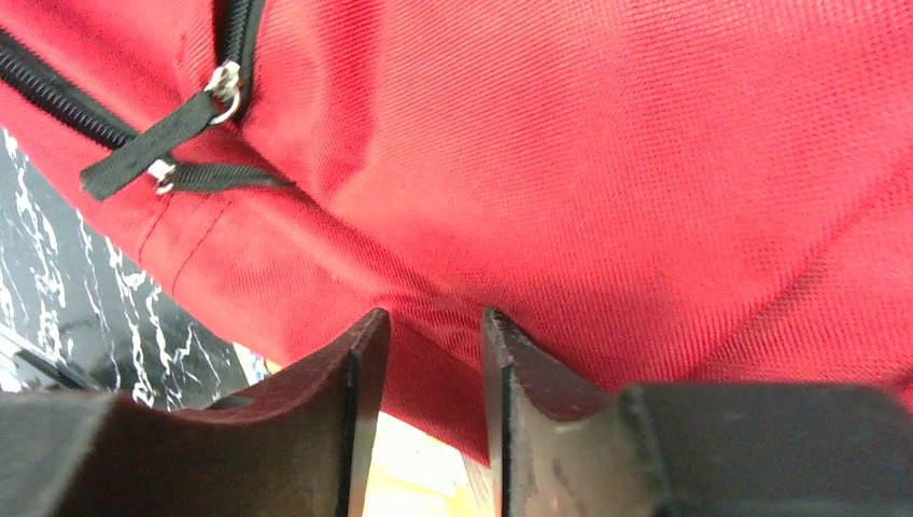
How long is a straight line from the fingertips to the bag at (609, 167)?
0.072 m
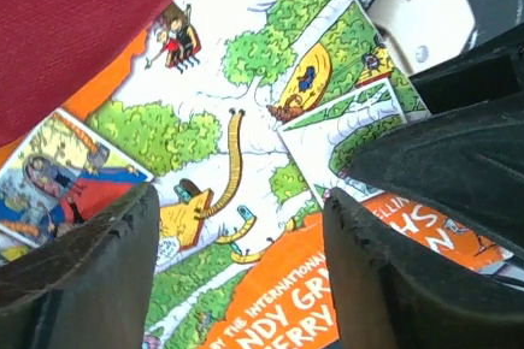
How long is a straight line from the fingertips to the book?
0.027 m
